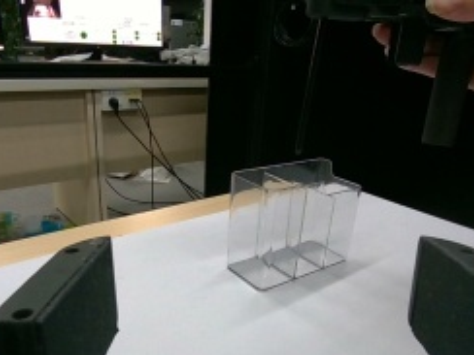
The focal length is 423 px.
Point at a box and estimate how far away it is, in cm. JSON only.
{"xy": [292, 222], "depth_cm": 38.7}
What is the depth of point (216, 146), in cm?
152.7
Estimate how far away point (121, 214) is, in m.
2.037
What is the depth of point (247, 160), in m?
1.546
